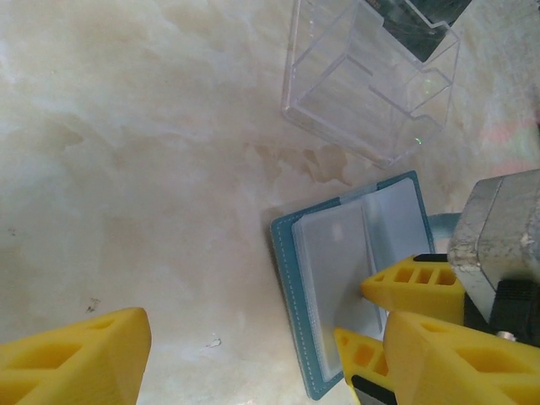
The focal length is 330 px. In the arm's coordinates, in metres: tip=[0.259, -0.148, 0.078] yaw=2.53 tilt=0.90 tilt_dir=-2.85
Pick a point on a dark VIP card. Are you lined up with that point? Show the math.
Dark VIP card: at (406, 25)
Going straight down, the gripper lands at: (173, 307)
Gap right in the picture ≈ 0.129 m
Gap up in the picture ≈ 0.177 m
Picture right, in the arm's axes = (cos(yaw), sin(yaw)) = (cos(2.53), sin(2.53)) = (-0.819, 0.574)
Picture up, in the arm's axes = (-sin(yaw), cos(yaw)) = (-0.574, -0.819)
Move = gap right × picture right + gap up × picture up = 0.129 × (-0.819, 0.574) + 0.177 × (-0.574, -0.819) = (-0.207, -0.071) m
Target = tip + move = (0.259, -0.148) + (-0.207, -0.071) = (0.052, -0.219) m
Distance to move = √((-0.207)² + (-0.071)²) = 0.219 m
Lined up (within 0.02 m)? 0.219 ≥ 0.02, so no
